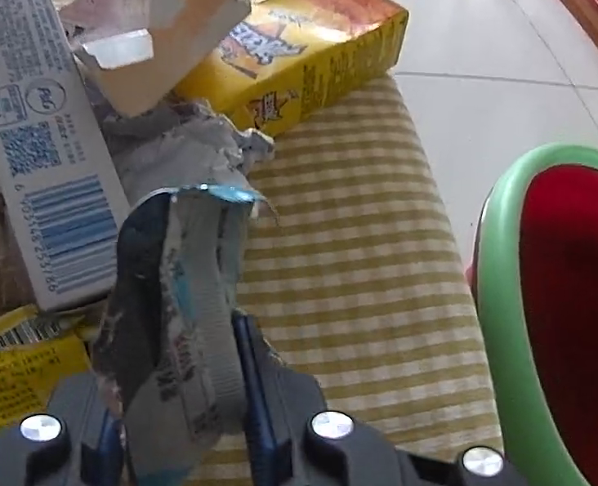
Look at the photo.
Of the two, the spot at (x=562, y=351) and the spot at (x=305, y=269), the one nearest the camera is the spot at (x=305, y=269).
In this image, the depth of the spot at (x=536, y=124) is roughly 94 centimetres.
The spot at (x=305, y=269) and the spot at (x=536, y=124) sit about 92 centimetres from each other.
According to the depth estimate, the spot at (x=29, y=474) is 6 centimetres from the camera.
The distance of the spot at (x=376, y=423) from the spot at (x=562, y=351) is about 26 centimetres.
